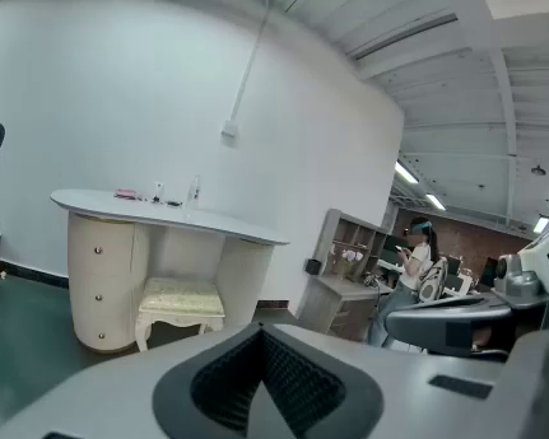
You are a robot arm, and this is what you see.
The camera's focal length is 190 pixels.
Between pixel (330, 70) and the stool located at (184, 306), the one that comes first in depth is the stool located at (184, 306).
Out of pixel (254, 103) and pixel (162, 85), the one further from the camera is pixel (254, 103).
Pixel (370, 164) lies at roughly 1.878 m from the camera.
From the look of it, pixel (133, 107) is 0.888 m from the camera.
The front-to-back separation from pixel (110, 252) back to pixel (345, 163) is 1.137 m.
The real-world distance between pixel (254, 103) and the stool located at (184, 306) is approximately 1.311 m.
Taking depth into account, pixel (133, 107) and pixel (345, 163) are 1.699 m apart.
Going straight from pixel (330, 70) to pixel (110, 252) covers 2.071 m.
